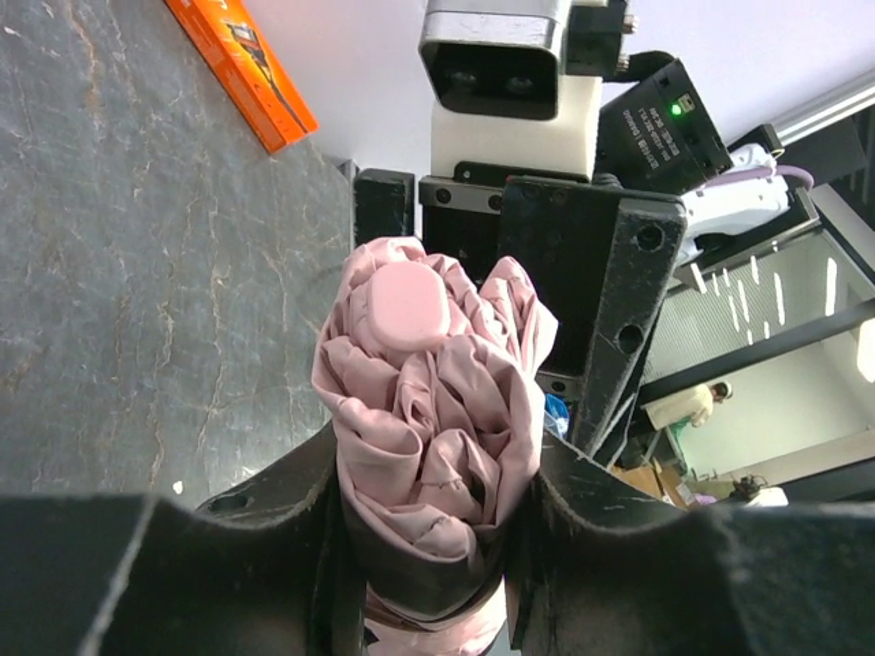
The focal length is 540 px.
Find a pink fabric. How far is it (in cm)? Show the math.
Position in the image: (435, 420)
Endpoints: (315, 385), (541, 416)
Size in pixels = √((541 − 315)² + (416 − 385)²) = 228 px
Actual size ≈ 4.1 cm
Distance = focal length × actual size ÷ size in pixels = 540 × 4.1 ÷ 228 = 9.7 cm
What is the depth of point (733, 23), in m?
0.648
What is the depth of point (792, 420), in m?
3.765
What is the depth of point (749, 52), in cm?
68.1
